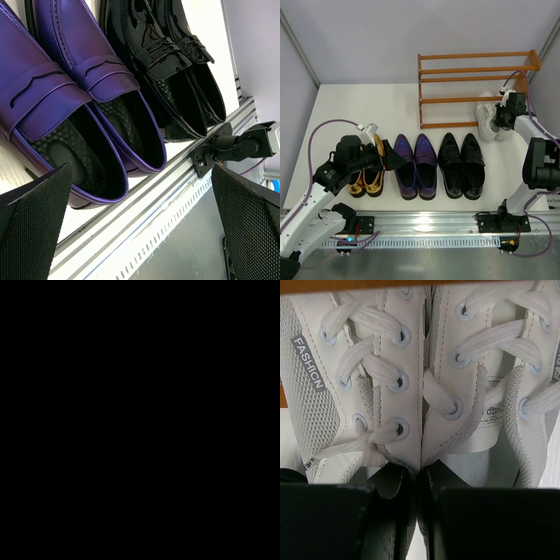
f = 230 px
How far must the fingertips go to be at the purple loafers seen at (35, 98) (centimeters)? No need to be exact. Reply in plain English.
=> The purple loafers seen at (35, 98) lies roughly 13 centimeters from the fingertips.
